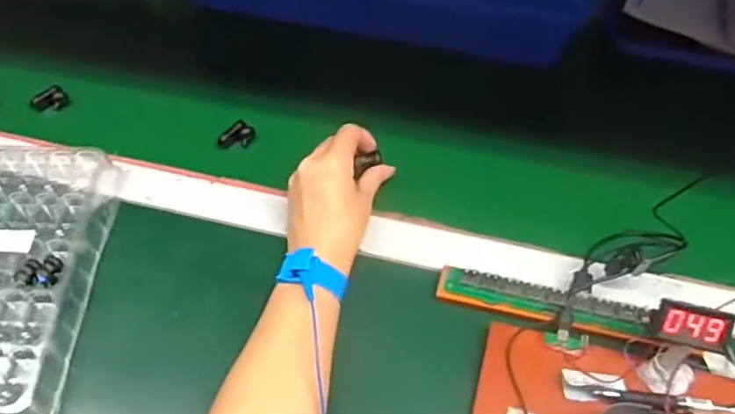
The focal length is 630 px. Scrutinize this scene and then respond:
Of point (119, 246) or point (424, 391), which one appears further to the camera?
point (119, 246)

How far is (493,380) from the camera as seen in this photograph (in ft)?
1.498

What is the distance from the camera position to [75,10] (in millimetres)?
1274

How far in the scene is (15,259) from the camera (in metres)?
0.506

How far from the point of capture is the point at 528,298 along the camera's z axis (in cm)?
49.8

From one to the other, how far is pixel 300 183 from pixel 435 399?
198 millimetres

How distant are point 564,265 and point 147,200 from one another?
372mm

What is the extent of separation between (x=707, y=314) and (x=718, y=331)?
0.016m

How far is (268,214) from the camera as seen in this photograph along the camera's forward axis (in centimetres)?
57.3

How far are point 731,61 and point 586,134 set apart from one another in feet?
0.603

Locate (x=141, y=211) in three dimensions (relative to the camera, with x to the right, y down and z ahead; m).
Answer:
(-0.208, 0.006, 0.574)

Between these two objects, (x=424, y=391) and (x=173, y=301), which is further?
(x=173, y=301)

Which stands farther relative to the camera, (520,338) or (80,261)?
(80,261)

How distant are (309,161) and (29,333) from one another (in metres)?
0.262

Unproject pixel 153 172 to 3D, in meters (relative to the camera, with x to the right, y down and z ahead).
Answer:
(-0.203, -0.030, 0.595)

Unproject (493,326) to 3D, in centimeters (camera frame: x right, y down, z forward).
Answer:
(9.5, 9.3, 48.2)

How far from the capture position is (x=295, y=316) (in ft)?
1.440

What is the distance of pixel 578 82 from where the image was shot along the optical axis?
2.561 feet

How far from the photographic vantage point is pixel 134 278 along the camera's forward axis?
525 millimetres

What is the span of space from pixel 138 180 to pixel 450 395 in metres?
0.346

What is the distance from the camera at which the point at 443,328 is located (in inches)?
19.31
